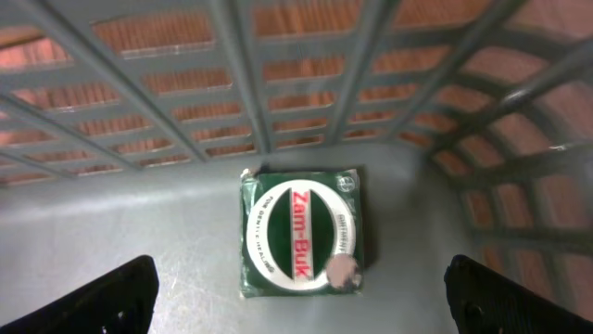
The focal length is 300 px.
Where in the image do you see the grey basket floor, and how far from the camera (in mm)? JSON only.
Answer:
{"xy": [139, 231], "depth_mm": 169}

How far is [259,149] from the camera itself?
0.166m

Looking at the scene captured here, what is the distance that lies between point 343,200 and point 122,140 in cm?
10.7

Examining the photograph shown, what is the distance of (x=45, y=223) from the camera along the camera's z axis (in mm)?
167

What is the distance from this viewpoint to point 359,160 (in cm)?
18.0

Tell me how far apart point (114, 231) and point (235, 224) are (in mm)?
68

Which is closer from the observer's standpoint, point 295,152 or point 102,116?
point 102,116

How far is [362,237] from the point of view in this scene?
17.4 cm

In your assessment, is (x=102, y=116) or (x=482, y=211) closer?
(x=102, y=116)

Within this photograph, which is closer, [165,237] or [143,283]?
[143,283]

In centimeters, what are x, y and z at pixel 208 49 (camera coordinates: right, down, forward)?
(-2.4, -3.1, 7.8)

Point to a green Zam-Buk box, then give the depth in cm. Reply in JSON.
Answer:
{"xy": [301, 231], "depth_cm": 15.1}

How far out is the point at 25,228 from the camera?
0.547ft

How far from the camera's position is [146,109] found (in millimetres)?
103

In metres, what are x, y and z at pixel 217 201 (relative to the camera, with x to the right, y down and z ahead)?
(-0.047, 0.020, 0.173)

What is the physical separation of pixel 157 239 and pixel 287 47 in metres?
0.136

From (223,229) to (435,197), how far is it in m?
0.126

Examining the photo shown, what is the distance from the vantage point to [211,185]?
0.174 meters

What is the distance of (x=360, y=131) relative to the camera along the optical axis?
16.0cm
